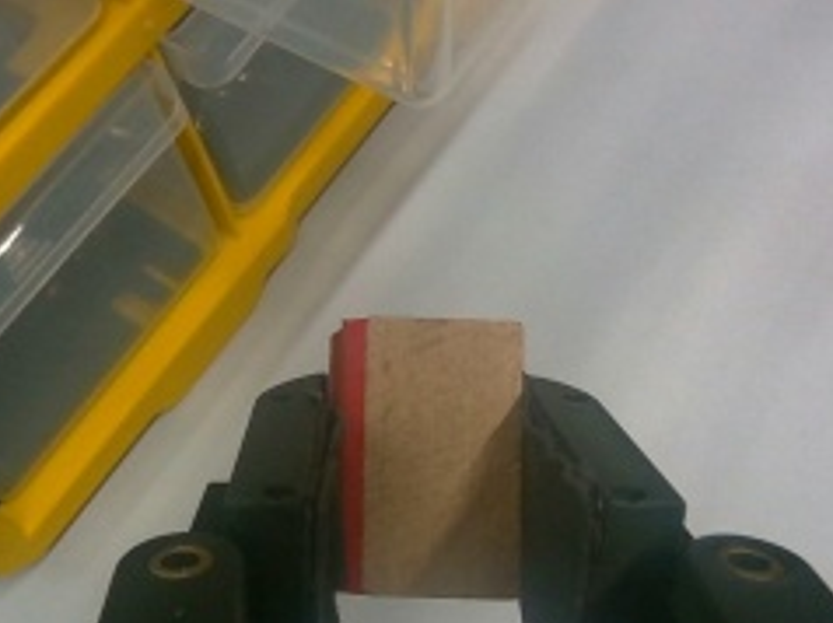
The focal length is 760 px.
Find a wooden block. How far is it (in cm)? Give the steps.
Pixel: (428, 372)
Edge pixels: (428, 320), (428, 596)
Size in the image = 596 − 320 = 276 px
Physical size ≈ 3.2 cm
Distance from the camera = focal length × physical size / size in the image = 760 × 3.2 / 276 = 8.8 cm
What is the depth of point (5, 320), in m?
0.177
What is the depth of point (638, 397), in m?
0.248
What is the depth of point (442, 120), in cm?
30.0
